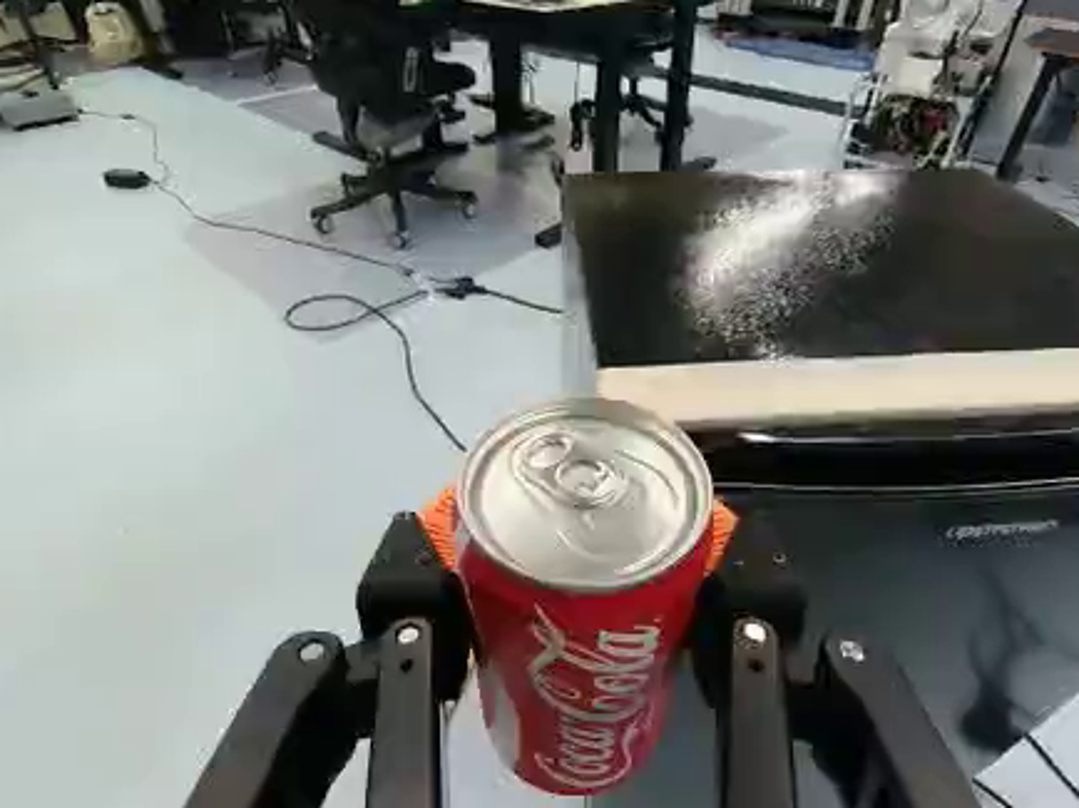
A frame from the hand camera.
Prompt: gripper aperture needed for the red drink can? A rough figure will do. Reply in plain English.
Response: Just about 5 centimeters.

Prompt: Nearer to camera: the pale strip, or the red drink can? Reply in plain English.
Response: the red drink can

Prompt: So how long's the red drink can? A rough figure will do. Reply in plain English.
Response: It's 11 centimeters long.

